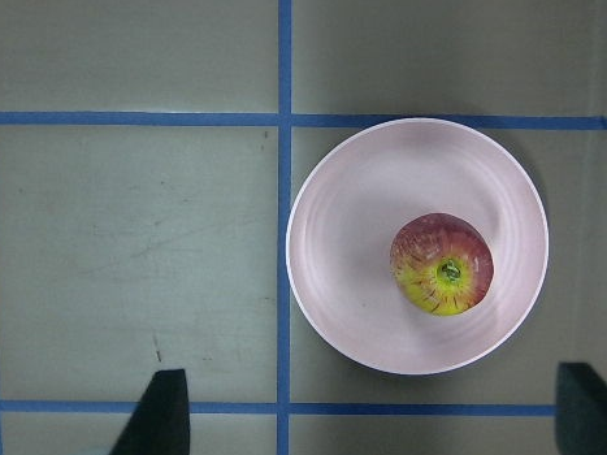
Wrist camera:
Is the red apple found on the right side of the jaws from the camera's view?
yep
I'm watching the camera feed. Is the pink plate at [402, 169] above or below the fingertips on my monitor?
above
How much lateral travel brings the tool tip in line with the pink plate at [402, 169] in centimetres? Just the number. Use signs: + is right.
+5.1
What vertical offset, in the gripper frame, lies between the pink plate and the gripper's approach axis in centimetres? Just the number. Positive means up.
+2.1
